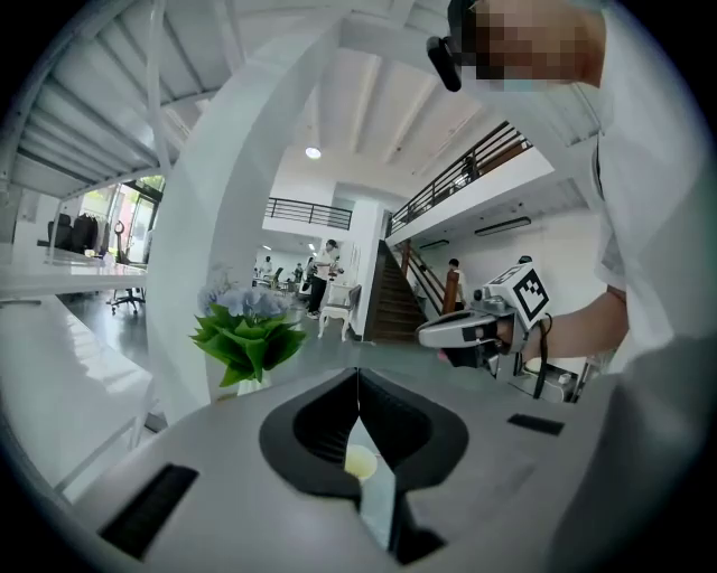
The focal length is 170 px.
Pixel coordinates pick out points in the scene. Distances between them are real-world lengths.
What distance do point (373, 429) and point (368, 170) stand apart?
21.053 feet

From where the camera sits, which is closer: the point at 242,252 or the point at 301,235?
the point at 242,252

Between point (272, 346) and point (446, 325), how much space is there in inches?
9.59

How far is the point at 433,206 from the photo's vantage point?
3.48 meters

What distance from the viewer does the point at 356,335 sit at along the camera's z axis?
239.8 centimetres

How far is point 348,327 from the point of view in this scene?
8.872 feet

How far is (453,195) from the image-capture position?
2.64 m

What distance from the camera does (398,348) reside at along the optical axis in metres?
2.22

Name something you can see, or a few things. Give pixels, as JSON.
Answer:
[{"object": "cup", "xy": [362, 461]}]

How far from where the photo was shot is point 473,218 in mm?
2811

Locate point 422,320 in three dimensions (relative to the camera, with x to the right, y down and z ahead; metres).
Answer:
(1.187, 0.628, 2.928)

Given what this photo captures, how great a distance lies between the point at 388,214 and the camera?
5720 millimetres

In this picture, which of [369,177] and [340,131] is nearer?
[340,131]

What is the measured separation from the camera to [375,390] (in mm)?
84

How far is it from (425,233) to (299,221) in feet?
12.67

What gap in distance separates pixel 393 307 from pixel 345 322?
1136 mm

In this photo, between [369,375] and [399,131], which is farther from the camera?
[399,131]

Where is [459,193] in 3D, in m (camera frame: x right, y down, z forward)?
(1.776, -1.619, 2.466)
